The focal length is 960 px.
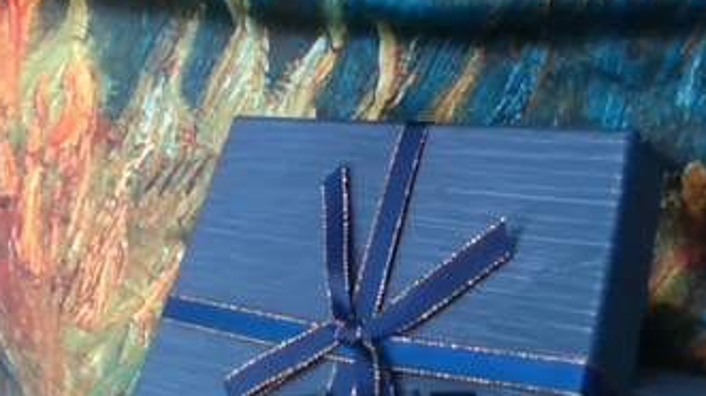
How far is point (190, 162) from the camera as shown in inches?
15.36

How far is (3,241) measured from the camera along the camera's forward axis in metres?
0.407

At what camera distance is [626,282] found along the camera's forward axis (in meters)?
0.270

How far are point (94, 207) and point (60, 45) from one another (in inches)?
2.73

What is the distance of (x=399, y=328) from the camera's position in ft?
0.944

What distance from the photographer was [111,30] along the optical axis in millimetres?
398

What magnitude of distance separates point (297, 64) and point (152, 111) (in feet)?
0.208

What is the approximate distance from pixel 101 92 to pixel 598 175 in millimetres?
218

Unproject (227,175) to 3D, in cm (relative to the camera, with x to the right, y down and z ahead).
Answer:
(-4.5, -0.8, 34.3)

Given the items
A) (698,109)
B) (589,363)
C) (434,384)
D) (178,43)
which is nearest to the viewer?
(589,363)

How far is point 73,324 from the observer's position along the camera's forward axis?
399 millimetres

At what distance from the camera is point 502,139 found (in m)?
0.294

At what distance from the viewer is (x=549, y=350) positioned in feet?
0.853

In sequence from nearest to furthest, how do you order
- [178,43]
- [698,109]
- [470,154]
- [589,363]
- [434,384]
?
[589,363] < [434,384] < [470,154] < [698,109] < [178,43]

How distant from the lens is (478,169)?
0.294m

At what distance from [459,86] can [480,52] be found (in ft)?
0.050

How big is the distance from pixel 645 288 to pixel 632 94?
9.7 centimetres

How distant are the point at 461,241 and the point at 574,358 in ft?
0.167

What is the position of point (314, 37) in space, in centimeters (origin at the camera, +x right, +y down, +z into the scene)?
(-1.5, -6.4, 37.7)

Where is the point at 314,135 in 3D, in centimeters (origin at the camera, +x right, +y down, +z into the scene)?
(-1.3, -2.2, 32.8)

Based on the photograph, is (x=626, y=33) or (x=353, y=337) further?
(x=626, y=33)

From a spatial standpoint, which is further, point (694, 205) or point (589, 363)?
point (694, 205)

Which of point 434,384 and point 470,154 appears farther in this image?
point 470,154
